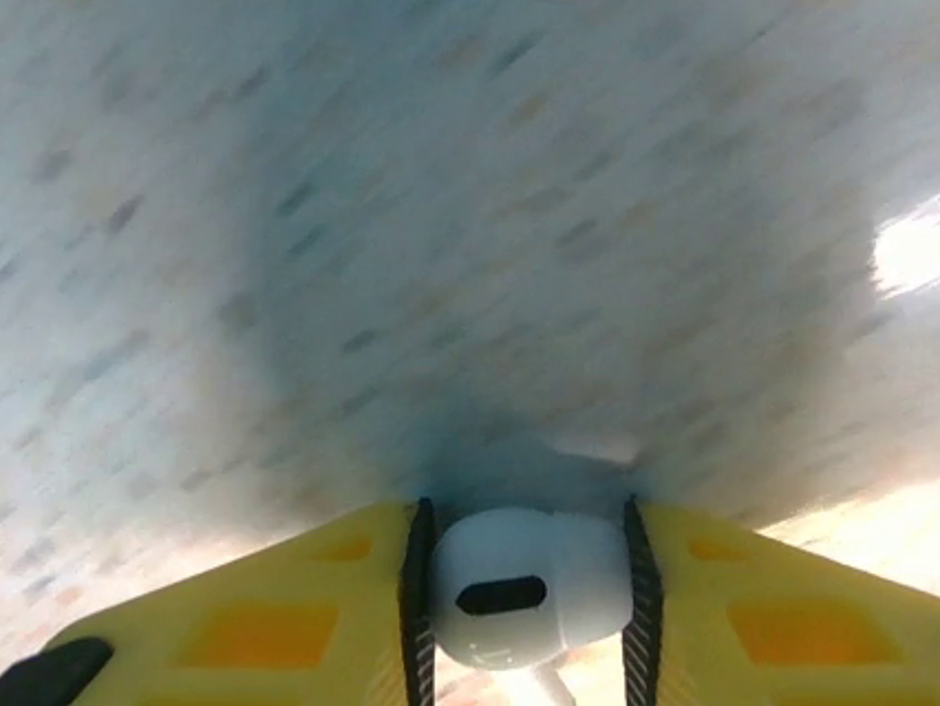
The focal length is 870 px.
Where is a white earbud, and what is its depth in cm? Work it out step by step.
Pixel: (510, 585)
Opposite edges: (436, 549), (599, 639)
Size in the image = √((599 − 436)² + (639 − 549)²) = 186 px
Actual size ≈ 1.9 cm
Distance from the camera = focal length × actual size / size in the image = 870 × 1.9 / 186 = 8.9 cm
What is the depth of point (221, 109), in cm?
7.6
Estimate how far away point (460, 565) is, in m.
0.083
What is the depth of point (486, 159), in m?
0.075
